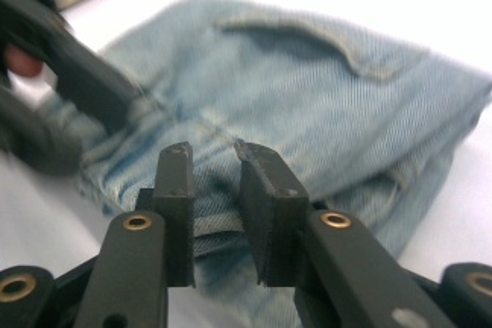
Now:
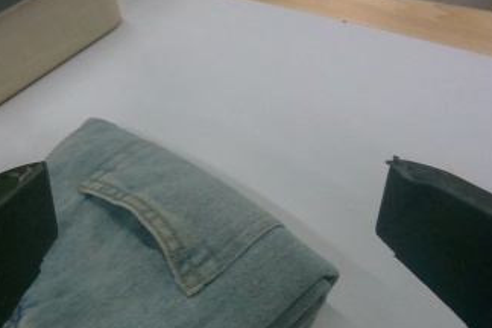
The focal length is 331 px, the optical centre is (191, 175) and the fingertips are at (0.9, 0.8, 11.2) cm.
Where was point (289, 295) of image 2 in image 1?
[472, 87]
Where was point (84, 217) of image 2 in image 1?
[224, 49]
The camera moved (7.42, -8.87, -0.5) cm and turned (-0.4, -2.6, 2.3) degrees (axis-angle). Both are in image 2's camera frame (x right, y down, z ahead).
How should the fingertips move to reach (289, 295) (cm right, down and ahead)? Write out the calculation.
In image 1: (472, 87)
Lens distortion: small
Without the rotation = (472, 87) rotated by (0.4, 2.6, -2.3) degrees = (495, 69)
Parallax in y = 69 - 295 = -226 px
Pixels from centre = 69 - 175 = -106 px
Depth = (focal length * move down - pixels from centre * move ahead) / parallax = (331 * (-8.87) - (-106) * (-0.5)) / (-226) = (-2935.97 - 53) / (-226) = -2988.97 / (-226) = 13.2 cm
Right of the camera = (x - centre x) * depth / focal length = (289 - 191) * 13.2 / 331 = 3.9 cm
Down from the camera = (y - centre y) * depth / focal length = (295 - 175) * 13.2 / 331 = 4.8 cm
Offset = (right, down, depth) - fingertips = (3.9, 4.8, 13.2) - (0.9, 0.8, 11.2) = (3.0, 4.0, 2.0) cm
Between the fingers? no
